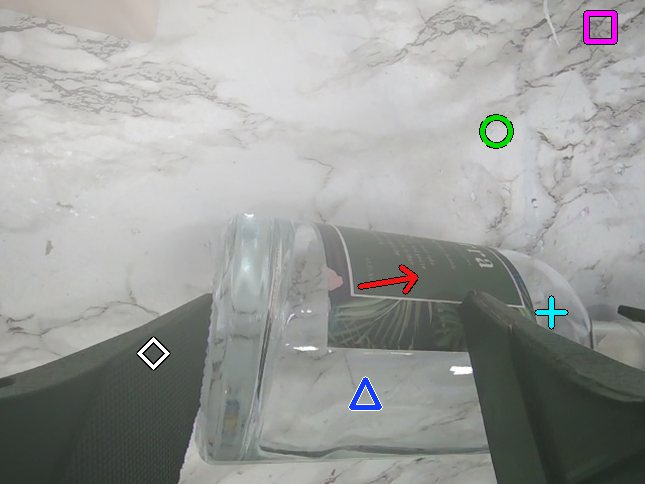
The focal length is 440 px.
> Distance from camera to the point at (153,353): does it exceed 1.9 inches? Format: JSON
{"value": true}
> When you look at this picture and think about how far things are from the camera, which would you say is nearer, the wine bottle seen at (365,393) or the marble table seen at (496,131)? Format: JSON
{"value": "wine bottle"}
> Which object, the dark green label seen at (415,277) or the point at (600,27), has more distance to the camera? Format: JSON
{"value": "point at (600,27)"}
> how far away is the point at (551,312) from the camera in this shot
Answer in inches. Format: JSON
{"value_in": 6.5}
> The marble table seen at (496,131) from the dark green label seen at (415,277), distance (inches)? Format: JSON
{"value_in": 4.9}
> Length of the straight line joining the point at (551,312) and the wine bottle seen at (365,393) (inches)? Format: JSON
{"value_in": 3.3}
